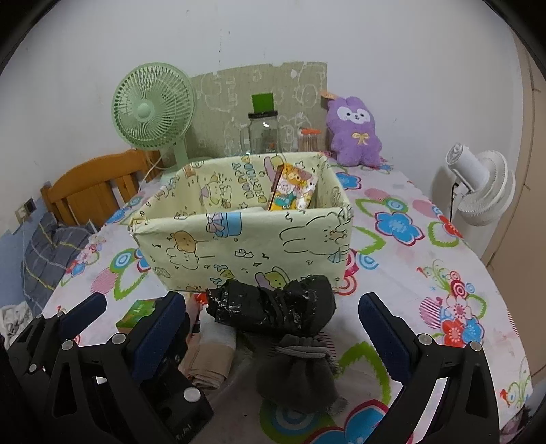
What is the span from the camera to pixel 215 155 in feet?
2.03

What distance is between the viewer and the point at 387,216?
29.4 centimetres

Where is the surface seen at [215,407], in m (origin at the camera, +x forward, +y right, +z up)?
(0.118, -0.043, -0.135)

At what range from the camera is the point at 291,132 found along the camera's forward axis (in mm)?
568

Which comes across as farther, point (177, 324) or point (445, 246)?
point (445, 246)

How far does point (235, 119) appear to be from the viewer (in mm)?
550

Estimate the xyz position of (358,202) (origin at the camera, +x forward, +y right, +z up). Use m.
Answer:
(0.331, 0.147, 0.053)

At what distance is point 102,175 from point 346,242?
893mm

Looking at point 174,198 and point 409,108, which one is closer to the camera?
point 174,198

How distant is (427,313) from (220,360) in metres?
0.20

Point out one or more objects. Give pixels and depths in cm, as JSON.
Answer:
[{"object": "grey drawstring pouch", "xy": [297, 369], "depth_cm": 11.6}, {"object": "pale yellow cartoon-print box", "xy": [246, 243], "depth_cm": 16.2}, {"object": "purple plush", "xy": [355, 133], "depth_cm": 43.8}, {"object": "colourful packet", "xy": [293, 191], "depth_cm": 24.7}, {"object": "beige cloth", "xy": [208, 362], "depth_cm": 11.8}, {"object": "black crumpled bag", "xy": [273, 307], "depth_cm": 15.4}]

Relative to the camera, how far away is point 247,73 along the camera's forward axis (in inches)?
18.24

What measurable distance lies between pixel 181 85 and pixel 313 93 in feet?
1.18

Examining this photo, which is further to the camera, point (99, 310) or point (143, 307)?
point (143, 307)

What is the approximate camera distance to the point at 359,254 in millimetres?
236

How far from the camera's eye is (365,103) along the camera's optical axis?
49.2 centimetres

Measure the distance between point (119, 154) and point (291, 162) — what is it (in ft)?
2.22

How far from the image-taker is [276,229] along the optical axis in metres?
0.15
